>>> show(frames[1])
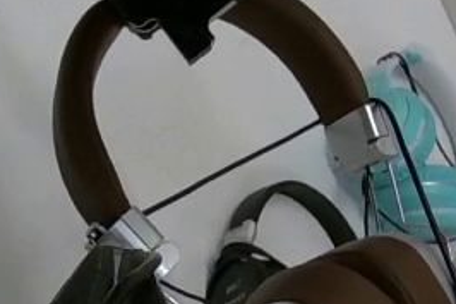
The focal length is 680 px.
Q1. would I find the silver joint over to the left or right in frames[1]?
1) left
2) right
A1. 2)

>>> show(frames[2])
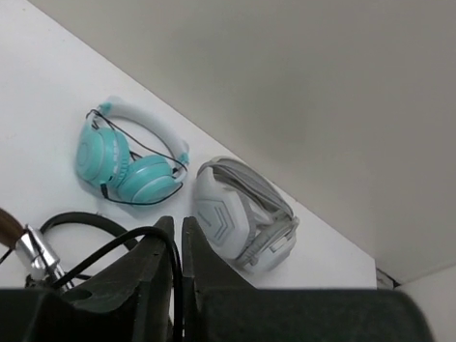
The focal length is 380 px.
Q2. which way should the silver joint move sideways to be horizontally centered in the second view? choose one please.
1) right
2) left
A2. 1)

